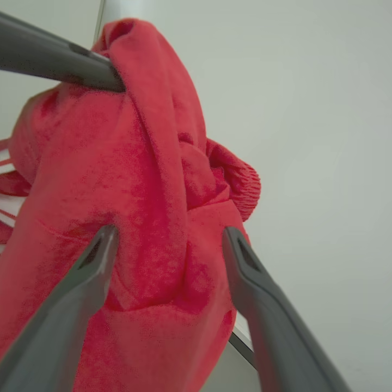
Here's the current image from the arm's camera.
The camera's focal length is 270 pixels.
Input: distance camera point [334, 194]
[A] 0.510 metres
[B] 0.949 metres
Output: [A] 0.510 metres
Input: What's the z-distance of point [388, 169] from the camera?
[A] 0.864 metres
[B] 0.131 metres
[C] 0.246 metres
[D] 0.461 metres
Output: [D] 0.461 metres
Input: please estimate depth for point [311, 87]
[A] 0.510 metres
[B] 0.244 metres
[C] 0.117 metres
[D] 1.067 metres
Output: [A] 0.510 metres
